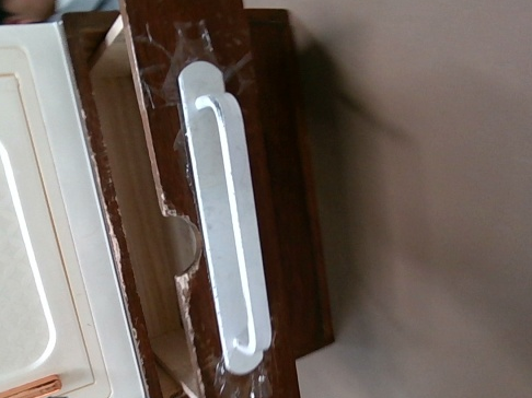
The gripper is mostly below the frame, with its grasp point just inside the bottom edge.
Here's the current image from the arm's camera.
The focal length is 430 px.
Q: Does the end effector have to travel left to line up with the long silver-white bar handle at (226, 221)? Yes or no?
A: no
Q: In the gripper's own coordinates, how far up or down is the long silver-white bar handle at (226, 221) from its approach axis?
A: The gripper's vertical error to the long silver-white bar handle at (226, 221), expressed in its own frame, is 5.1 cm up.
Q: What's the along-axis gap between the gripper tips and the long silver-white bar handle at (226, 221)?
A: The fingertips would come level with the long silver-white bar handle at (226, 221) after a forward move of 12.4 cm.
